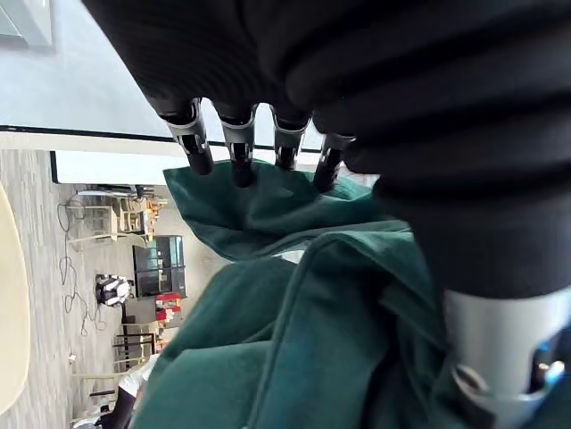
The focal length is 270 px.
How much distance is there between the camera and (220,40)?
64 mm

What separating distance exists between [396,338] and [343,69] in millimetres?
85

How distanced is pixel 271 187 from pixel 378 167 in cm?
10.8

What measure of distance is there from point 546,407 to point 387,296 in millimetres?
45

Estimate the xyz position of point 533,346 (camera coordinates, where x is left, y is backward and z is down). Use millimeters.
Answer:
(-54, -60, 28)

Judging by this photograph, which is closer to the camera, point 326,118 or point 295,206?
point 326,118

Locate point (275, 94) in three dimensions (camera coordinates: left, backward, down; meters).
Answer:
(0.005, -0.084, -0.040)

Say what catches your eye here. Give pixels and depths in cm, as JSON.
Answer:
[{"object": "teal cloth", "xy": [294, 339], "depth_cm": 9.2}]

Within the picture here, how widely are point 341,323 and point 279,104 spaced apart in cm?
8.0

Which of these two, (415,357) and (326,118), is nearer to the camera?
(326,118)

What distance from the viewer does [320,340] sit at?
0.306ft

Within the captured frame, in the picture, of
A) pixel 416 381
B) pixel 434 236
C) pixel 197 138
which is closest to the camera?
pixel 434 236

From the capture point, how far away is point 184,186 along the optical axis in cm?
17.5

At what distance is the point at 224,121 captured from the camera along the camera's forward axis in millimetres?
129

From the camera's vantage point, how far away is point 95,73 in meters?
0.393

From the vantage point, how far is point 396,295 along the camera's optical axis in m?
0.090

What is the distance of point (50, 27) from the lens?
36.7 cm

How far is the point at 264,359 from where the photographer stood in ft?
0.306
